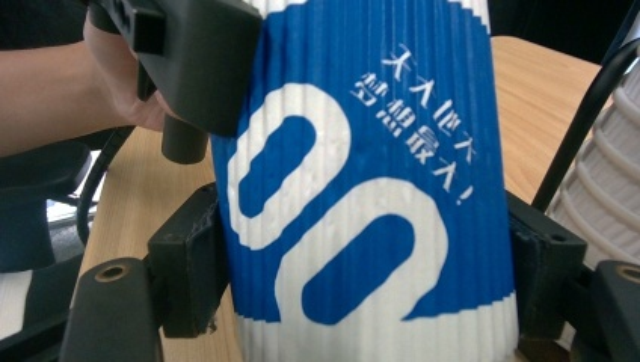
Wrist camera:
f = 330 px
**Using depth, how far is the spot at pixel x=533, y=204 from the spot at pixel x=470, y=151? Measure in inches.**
4.3 in

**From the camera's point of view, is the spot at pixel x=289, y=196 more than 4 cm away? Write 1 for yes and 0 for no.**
1

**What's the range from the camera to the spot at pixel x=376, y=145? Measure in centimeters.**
6.5 cm

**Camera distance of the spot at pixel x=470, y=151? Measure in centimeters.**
6.7 cm

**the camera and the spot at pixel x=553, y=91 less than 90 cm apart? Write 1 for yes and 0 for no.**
1

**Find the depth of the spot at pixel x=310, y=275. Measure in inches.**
2.6 in

